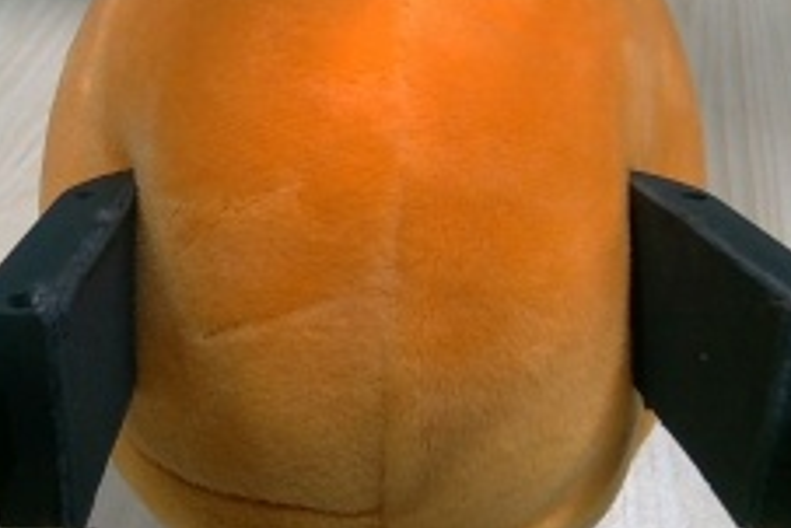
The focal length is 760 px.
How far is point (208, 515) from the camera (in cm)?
8.1
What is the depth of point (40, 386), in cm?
6.6
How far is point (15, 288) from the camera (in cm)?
6.8
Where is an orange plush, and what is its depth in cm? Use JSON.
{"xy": [383, 187], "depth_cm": 7.4}
